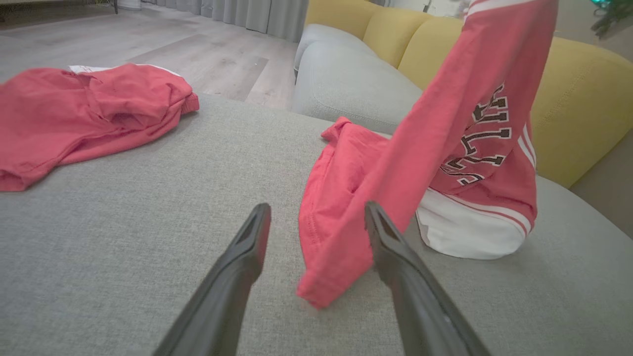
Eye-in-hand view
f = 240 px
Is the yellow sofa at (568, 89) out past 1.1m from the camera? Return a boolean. false
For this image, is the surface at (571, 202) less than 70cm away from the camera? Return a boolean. true
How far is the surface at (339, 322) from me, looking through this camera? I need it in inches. It's about 6.9in away.
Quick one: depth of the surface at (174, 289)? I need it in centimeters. The camera is 16.3cm from the surface at (174, 289).
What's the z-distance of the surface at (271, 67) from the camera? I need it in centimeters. Roughly 200.2cm from the viewpoint.
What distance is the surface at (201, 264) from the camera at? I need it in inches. The depth is 7.0in.
